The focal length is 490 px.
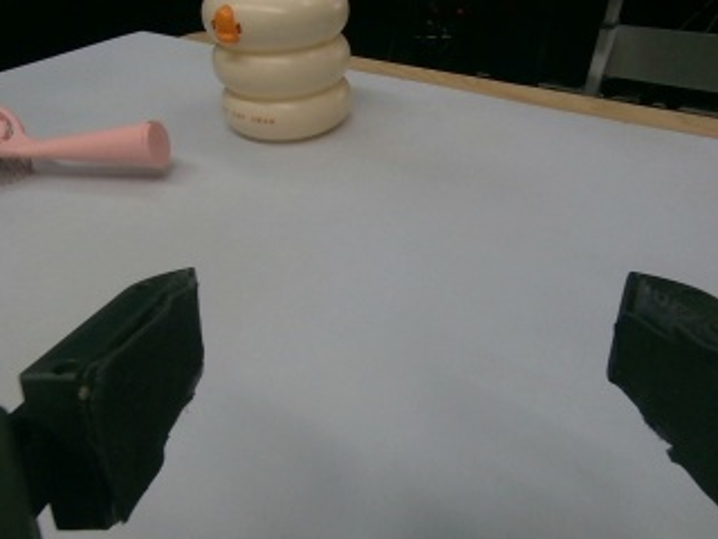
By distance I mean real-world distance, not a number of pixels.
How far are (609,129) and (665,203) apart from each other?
0.107 meters

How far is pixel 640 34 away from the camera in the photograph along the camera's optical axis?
1.443 m

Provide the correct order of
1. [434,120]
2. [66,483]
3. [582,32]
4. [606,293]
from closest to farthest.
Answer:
[66,483] < [606,293] < [434,120] < [582,32]

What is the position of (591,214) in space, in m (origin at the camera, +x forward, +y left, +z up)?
(0.281, -0.134, 0.032)

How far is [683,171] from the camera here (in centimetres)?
31.6

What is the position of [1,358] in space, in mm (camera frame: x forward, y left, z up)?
(211, 156, -39)

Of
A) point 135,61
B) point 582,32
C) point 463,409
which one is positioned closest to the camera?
point 463,409

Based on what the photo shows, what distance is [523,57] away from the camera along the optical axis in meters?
1.685

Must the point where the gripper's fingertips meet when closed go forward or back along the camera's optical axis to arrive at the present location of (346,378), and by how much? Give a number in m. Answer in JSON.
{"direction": "forward", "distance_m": 0.085}

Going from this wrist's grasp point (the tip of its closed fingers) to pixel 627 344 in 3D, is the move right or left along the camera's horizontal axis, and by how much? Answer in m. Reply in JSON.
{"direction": "right", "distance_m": 0.039}

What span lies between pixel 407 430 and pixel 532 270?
0.112 metres

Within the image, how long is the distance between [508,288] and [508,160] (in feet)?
0.440

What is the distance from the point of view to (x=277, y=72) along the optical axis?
329 millimetres

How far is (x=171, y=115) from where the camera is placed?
1.360ft

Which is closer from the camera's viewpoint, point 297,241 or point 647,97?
point 297,241

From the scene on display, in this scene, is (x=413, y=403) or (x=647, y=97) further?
(x=647, y=97)

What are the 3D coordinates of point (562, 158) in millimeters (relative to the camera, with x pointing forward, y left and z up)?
(335, -140, 76)

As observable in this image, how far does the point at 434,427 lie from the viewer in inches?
7.06

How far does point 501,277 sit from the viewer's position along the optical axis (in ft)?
0.796

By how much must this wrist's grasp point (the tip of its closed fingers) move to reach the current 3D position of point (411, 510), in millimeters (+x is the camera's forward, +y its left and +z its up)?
(44, -9, -71)

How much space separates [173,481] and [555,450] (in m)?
0.133

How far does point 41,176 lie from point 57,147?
0.120 feet

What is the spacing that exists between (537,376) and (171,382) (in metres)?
0.158

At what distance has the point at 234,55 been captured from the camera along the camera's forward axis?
331 mm

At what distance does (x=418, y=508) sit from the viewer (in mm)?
157

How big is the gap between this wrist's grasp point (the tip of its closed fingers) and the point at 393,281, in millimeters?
130

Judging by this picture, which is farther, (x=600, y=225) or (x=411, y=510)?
(x=600, y=225)
